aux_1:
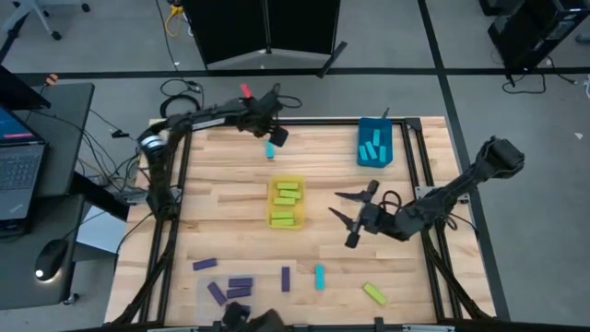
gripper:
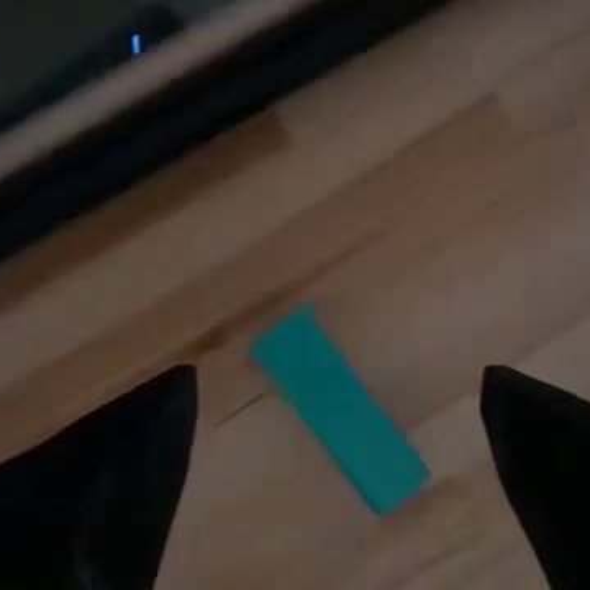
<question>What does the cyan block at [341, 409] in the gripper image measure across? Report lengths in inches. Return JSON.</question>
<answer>{"result_in": 1.0}</answer>
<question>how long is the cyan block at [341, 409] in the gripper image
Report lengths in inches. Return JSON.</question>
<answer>{"result_in": 3.0}</answer>
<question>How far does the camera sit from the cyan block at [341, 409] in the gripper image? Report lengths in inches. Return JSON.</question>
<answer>{"result_in": 7.3}</answer>
